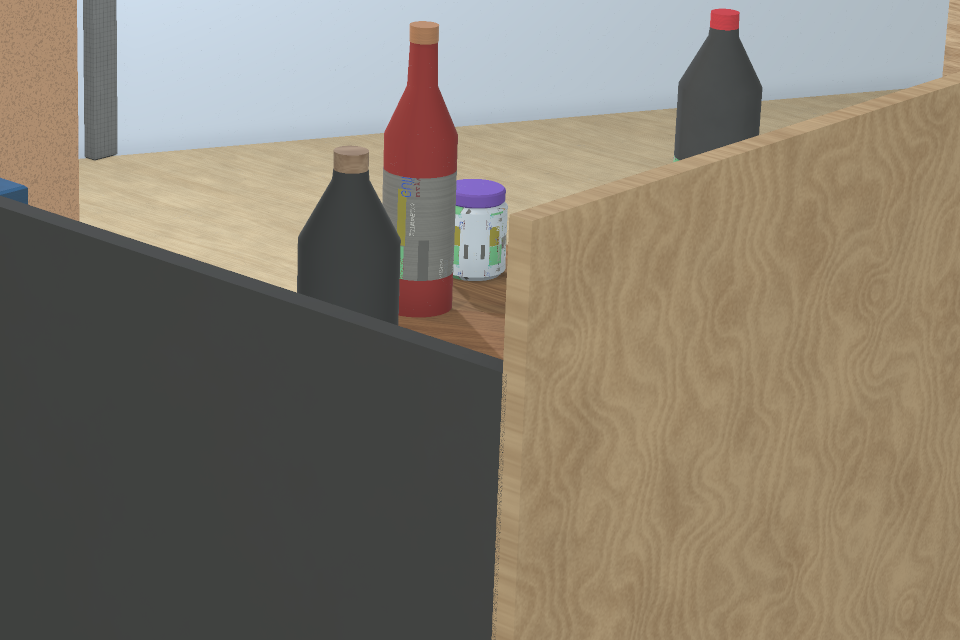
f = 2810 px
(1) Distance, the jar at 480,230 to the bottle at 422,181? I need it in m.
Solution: about 0.17 m
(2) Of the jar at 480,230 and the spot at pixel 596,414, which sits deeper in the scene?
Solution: the jar at 480,230
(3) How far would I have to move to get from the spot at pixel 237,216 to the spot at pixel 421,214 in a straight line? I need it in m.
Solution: about 2.45 m
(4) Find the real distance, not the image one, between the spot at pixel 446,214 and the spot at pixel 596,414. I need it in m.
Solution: about 0.90 m
